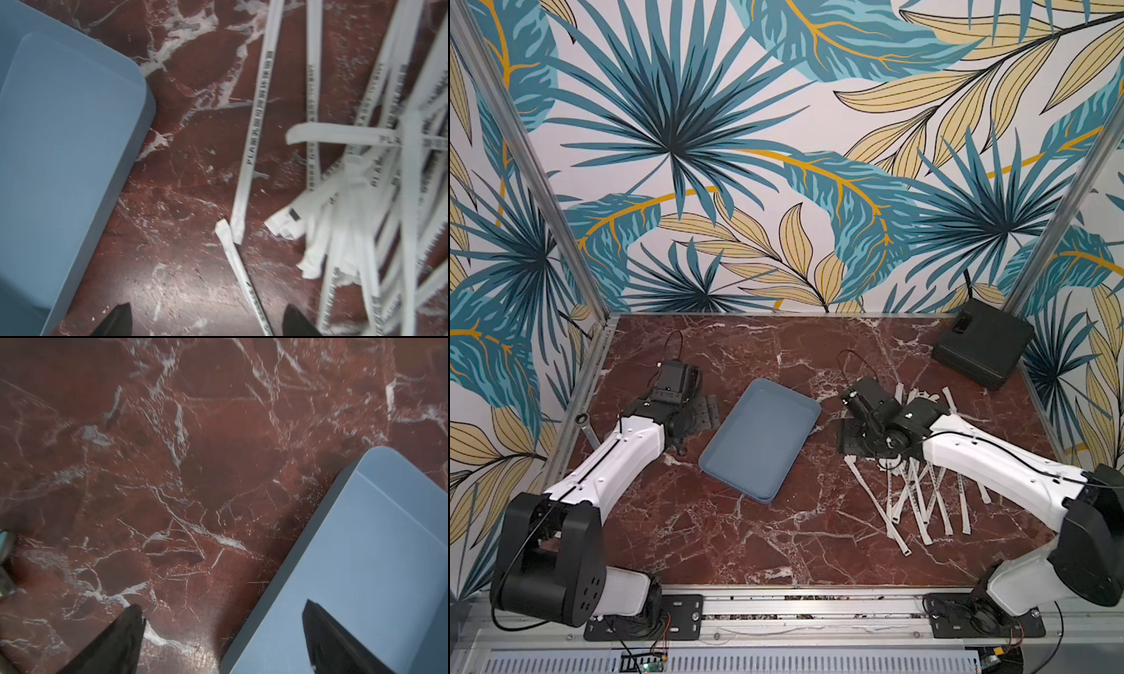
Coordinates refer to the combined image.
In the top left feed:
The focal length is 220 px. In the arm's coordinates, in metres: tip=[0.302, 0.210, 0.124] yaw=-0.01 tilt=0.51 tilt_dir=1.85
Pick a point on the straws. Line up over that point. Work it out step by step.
Straws: pixel (349, 195)
Going straight down, the gripper lands at: (224, 252)
Gap right in the picture ≈ 0.100 m
Gap up in the picture ≈ 0.050 m
Picture right, in the arm's axes = (cos(yaw), sin(yaw)) = (cos(-0.01), sin(-0.01)) = (1.000, -0.010)
Picture up, in the arm's axes = (-sin(yaw), cos(yaw)) = (0.010, 1.000)
Move = gap right × picture right + gap up × picture up = 0.100 × (1.000, -0.010) + 0.050 × (0.010, 1.000) = (0.101, 0.049) m
New position = tip + move = (0.302, 0.210) + (0.101, 0.049) = (0.403, 0.259) m
Distance to move = √(0.101² + 0.049²) = 0.112 m
Lined up before moving (within 0.02 m)? 0.112 ≥ 0.02, so no
